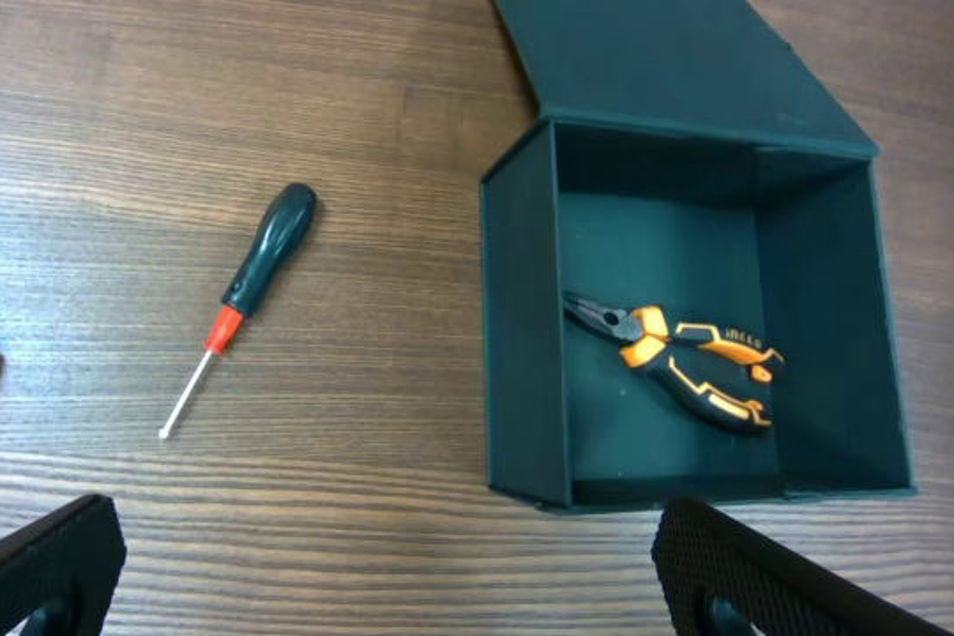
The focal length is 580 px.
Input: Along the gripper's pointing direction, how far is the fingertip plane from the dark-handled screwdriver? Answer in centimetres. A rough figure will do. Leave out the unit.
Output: 22
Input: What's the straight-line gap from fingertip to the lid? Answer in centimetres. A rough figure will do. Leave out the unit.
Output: 32
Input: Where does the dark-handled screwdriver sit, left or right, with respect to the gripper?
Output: left
